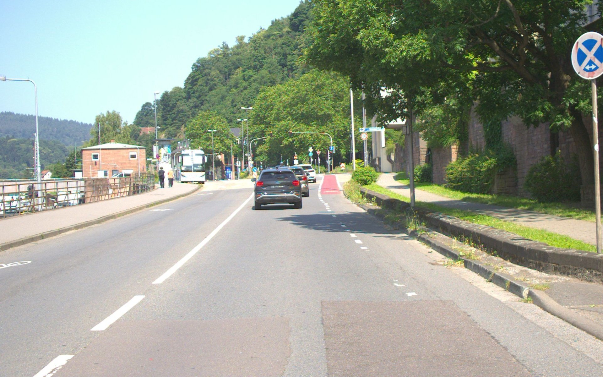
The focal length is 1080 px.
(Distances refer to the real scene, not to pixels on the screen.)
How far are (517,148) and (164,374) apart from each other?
3257cm

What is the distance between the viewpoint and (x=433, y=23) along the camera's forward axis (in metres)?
23.1

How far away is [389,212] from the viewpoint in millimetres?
33021

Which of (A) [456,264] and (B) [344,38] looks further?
(B) [344,38]

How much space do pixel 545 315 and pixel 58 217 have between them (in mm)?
25909

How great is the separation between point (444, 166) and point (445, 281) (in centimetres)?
4015

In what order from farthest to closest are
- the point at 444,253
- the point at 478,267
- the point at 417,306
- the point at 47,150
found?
the point at 47,150 > the point at 444,253 > the point at 478,267 > the point at 417,306

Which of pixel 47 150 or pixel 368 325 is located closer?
pixel 368 325

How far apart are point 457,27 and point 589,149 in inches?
230

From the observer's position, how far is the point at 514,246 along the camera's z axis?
52.6ft

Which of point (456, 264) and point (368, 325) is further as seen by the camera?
point (456, 264)

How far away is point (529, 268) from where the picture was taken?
1482 cm

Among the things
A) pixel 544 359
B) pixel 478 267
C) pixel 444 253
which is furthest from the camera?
pixel 444 253

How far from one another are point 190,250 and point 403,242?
14.7ft

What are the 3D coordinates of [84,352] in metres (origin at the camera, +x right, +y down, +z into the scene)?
(-1.80, 1.40, 9.03)

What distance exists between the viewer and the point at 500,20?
2541 centimetres

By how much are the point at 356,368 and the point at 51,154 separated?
36.1 m

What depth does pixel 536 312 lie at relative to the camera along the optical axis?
11.5 metres

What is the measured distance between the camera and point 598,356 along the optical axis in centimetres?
880

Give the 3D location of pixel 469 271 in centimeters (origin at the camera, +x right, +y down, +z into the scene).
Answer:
(254, 128, 1608)

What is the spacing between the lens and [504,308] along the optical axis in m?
11.8

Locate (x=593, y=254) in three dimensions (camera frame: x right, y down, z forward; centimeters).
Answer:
(410, 96, 1501)

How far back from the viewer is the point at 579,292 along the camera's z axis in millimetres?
12196
